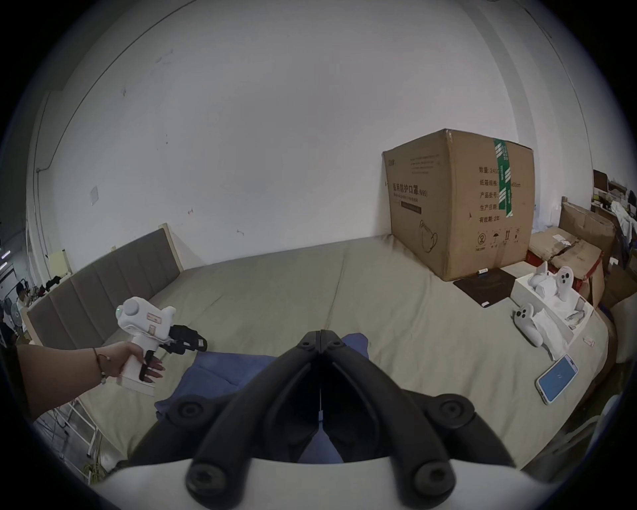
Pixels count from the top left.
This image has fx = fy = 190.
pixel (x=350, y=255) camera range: 35 inches
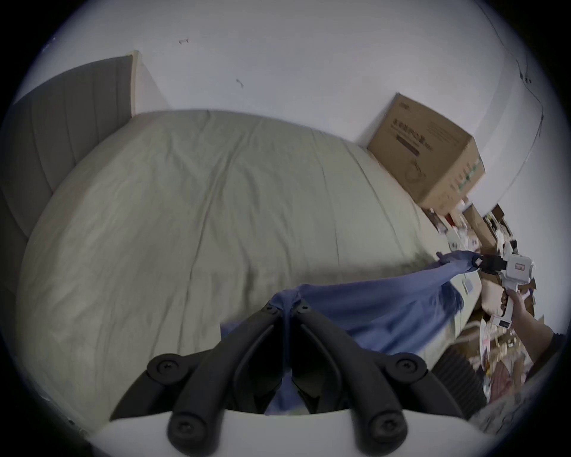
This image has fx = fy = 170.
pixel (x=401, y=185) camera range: 31 inches
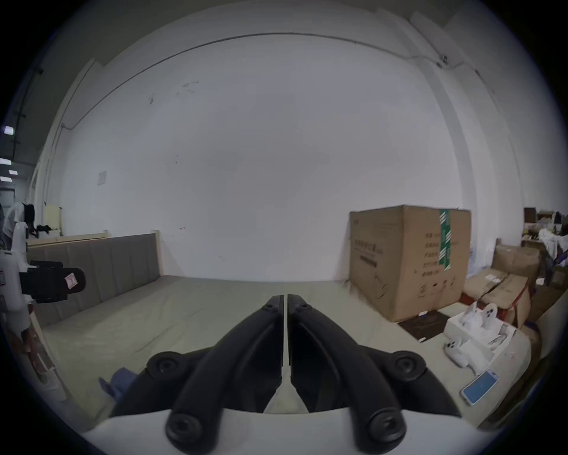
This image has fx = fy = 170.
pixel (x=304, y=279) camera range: 45 inches
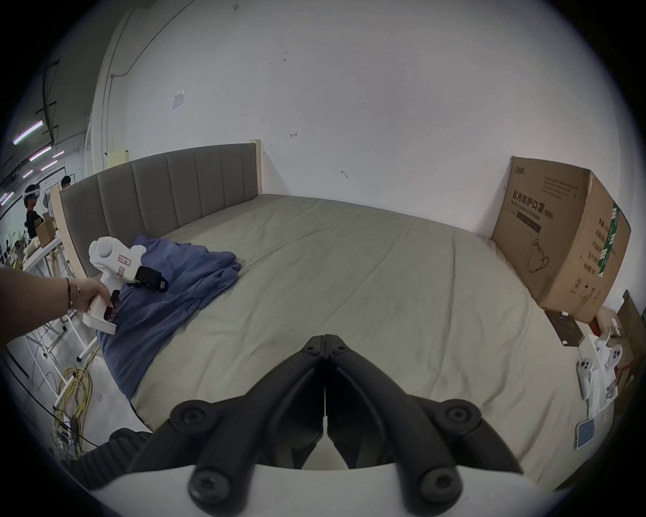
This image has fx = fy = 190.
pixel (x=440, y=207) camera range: 35 inches
